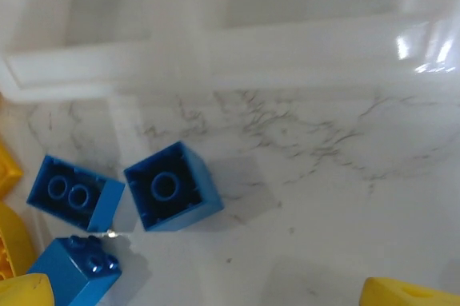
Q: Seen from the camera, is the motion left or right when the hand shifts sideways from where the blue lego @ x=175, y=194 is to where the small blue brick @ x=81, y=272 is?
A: left
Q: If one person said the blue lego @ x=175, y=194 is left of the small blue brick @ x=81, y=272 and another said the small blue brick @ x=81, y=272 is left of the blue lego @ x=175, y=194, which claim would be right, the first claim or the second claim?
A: the second claim
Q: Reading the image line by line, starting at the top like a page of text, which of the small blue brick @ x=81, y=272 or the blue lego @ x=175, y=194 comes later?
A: the small blue brick
